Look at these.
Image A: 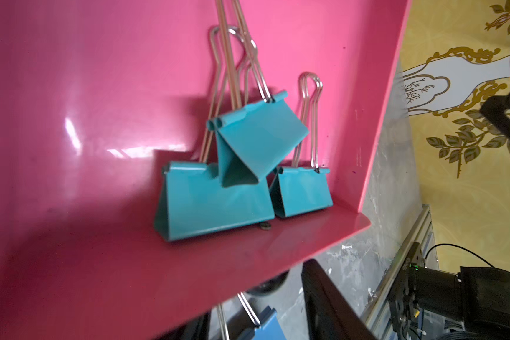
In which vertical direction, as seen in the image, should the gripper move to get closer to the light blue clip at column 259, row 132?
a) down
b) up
b)
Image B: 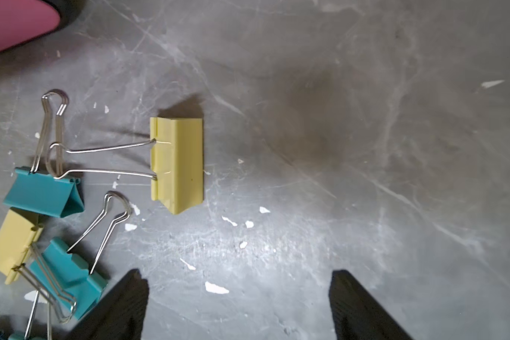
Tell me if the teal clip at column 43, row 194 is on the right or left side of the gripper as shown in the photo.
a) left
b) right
a)
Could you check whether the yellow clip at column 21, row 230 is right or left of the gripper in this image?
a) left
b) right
a)
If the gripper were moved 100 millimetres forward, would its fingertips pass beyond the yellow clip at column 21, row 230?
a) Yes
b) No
a)
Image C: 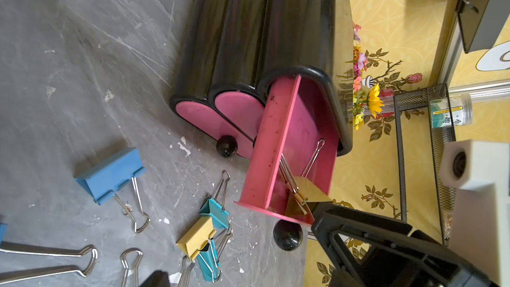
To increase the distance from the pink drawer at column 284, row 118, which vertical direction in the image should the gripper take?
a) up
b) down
b)
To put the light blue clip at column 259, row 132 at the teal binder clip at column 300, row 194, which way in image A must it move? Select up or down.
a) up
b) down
b)
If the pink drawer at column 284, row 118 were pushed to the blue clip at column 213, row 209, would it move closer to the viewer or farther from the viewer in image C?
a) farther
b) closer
a)
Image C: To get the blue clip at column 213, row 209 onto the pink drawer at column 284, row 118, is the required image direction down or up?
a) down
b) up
b)
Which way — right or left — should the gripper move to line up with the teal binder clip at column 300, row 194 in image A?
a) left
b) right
b)
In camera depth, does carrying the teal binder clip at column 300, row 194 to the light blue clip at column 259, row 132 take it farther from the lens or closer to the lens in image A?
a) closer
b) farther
a)
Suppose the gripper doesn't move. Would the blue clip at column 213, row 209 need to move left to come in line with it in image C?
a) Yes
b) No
b)
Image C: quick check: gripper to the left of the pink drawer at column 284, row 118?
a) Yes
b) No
a)
